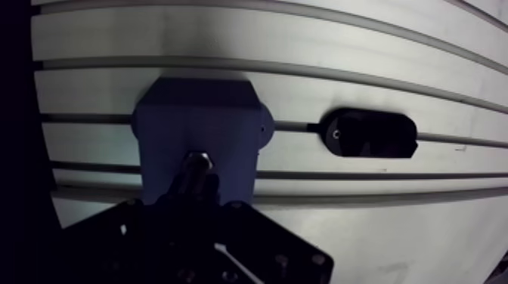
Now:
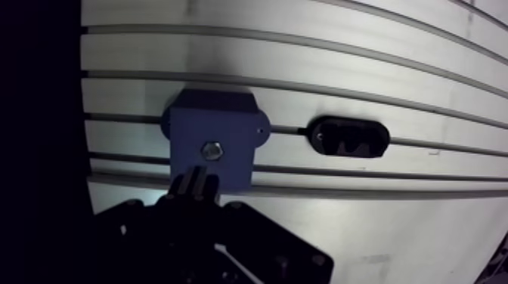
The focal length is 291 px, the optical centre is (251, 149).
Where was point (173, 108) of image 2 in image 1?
[142, 104]
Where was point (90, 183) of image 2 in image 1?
[55, 199]
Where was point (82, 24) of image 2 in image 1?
[33, 3]
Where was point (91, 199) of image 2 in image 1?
[57, 216]
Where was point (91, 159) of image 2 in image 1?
[54, 170]
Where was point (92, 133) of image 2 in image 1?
[52, 138]
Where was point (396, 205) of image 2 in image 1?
[418, 210]
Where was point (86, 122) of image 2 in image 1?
[44, 125]
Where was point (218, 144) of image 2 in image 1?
[205, 153]
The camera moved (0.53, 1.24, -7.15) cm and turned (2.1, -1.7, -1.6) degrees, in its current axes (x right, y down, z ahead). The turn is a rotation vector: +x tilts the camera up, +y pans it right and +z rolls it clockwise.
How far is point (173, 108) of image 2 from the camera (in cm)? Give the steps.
Match in image 1: (142, 104)
Lens distortion: too large to triangulate
Estimated depth: about 23.3 cm
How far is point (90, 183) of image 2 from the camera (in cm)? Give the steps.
Match in image 1: (55, 199)
Lens distortion: too large to triangulate
Estimated depth: about 31.9 cm
